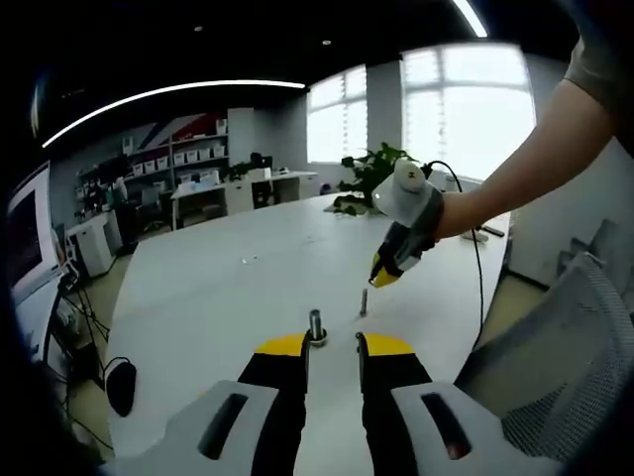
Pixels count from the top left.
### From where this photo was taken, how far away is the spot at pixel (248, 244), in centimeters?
The camera is 71.2 cm from the spot at pixel (248, 244).

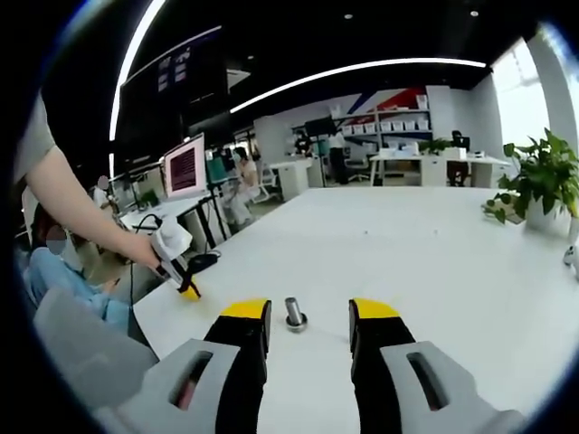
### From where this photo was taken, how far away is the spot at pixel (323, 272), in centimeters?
The camera is 43.1 cm from the spot at pixel (323, 272).

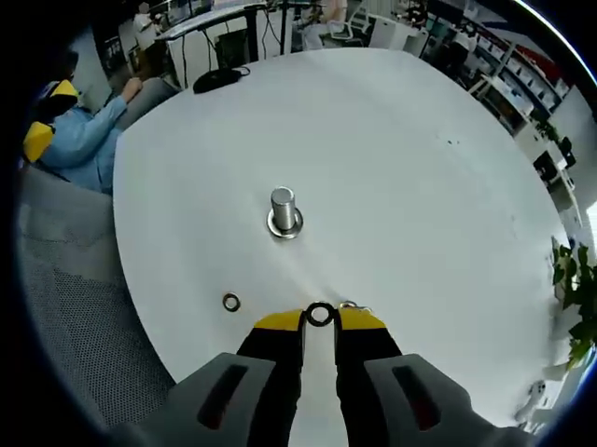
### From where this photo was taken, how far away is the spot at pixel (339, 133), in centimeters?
The camera is 27.9 cm from the spot at pixel (339, 133).

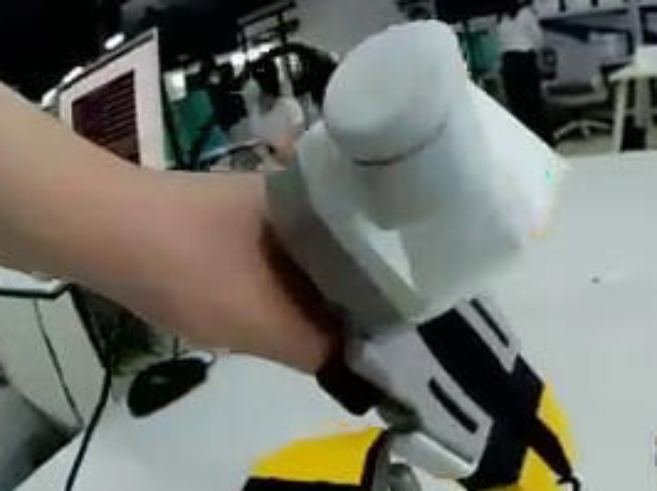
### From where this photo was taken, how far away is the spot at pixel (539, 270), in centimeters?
The camera is 61.2 cm from the spot at pixel (539, 270).

